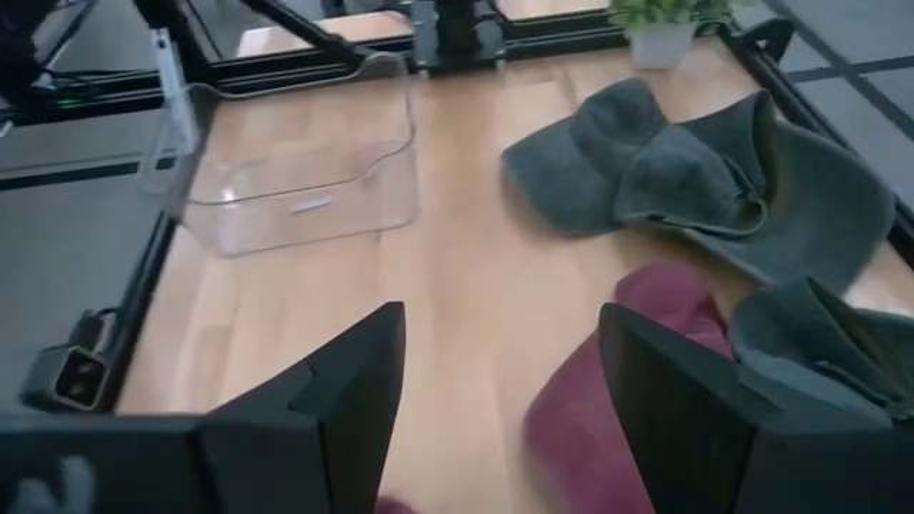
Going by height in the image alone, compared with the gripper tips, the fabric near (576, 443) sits lower.
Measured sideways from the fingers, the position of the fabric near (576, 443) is 0.070 m to the right.
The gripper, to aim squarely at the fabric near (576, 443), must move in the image down.
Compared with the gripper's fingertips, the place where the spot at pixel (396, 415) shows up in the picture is lower.
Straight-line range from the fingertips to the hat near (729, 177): 0.438 m.
